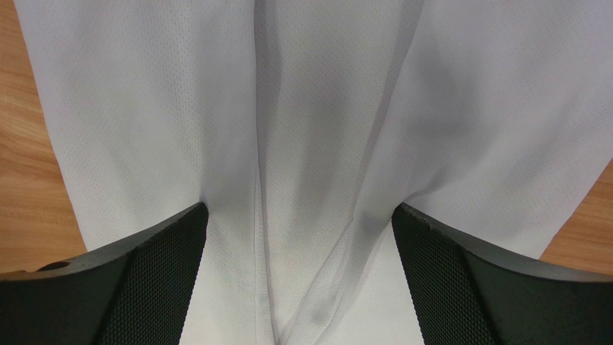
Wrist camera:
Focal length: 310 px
1. Is the cloth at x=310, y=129 less than 2 centimetres from where the fingers end?
no
